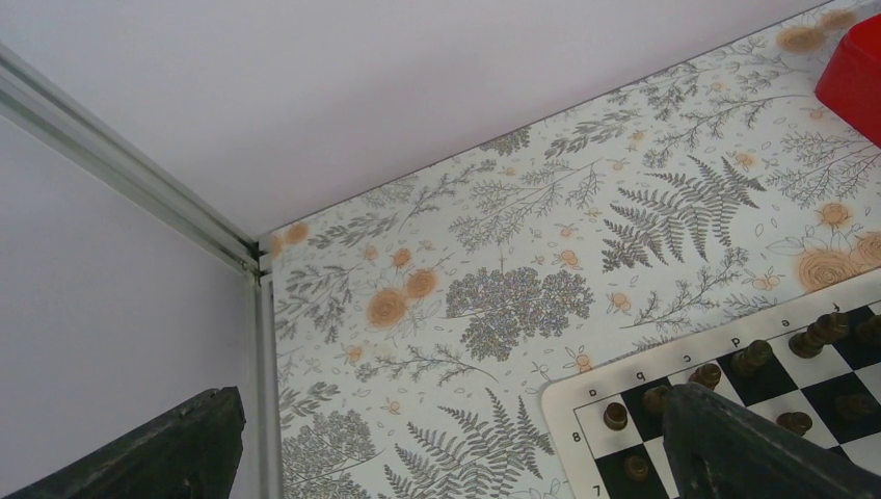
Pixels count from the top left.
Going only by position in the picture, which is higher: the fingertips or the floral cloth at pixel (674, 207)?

In the picture, the floral cloth at pixel (674, 207) appears higher than the fingertips.

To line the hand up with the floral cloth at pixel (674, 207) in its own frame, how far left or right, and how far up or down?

The gripper should go 20.2cm right and 6.4cm down.

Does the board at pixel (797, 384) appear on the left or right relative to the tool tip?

The board? right.

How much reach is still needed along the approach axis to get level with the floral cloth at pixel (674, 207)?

31.0cm in the pointing direction.

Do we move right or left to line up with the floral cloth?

From what I can see, right.

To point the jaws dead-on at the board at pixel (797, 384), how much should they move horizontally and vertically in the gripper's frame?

The gripper should go 24.3cm right and 14.5cm down.

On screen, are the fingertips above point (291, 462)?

Yes.

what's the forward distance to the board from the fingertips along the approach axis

Something like 17.2cm.

